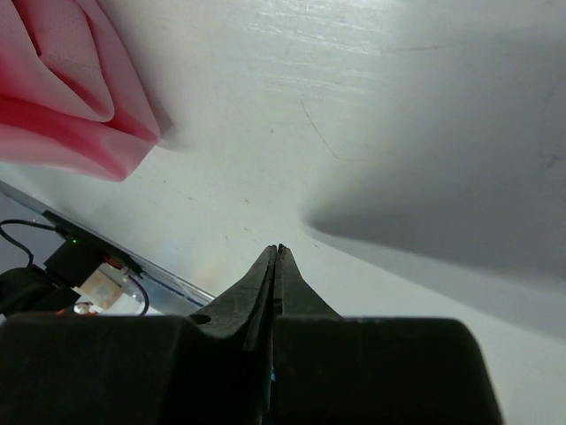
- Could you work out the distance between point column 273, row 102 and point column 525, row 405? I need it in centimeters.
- It comes to 20.5cm.
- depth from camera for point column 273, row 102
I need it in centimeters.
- Looks like 10.4cm.
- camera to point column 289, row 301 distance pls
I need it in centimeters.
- 8.5cm.
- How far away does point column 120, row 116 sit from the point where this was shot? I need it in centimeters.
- Somewhere near 12.8cm.
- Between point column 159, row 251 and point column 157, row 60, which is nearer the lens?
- Point column 157, row 60 is in front.
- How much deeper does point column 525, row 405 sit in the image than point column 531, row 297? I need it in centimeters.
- About 7.2cm.
